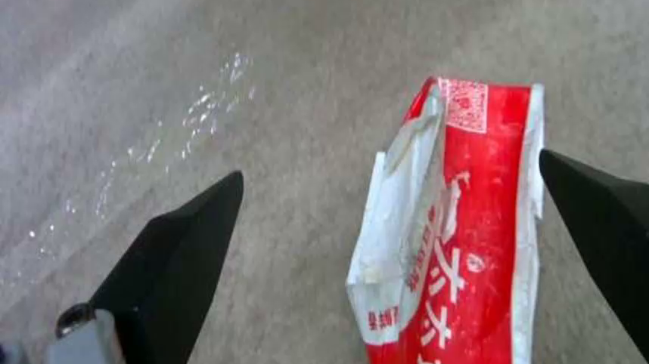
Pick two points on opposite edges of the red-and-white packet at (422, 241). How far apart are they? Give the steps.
True span ≈ 9.6 cm
Edge pixels: (358, 238), (538, 249)
Span in pixels = √((538 - 358)² + (249 - 238)²) = 180 px
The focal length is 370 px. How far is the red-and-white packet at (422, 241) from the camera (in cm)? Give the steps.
Distance from the camera = focal length · true span / span in pixels = 370 · 9.6 / 180 = 19.7 cm
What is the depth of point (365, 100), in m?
0.255
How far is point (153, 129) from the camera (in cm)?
29.5
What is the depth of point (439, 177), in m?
0.204
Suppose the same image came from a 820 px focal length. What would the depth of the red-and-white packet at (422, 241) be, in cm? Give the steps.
Distance from the camera = focal length · true span / span in pixels = 820 · 9.6 / 180 = 43.7 cm
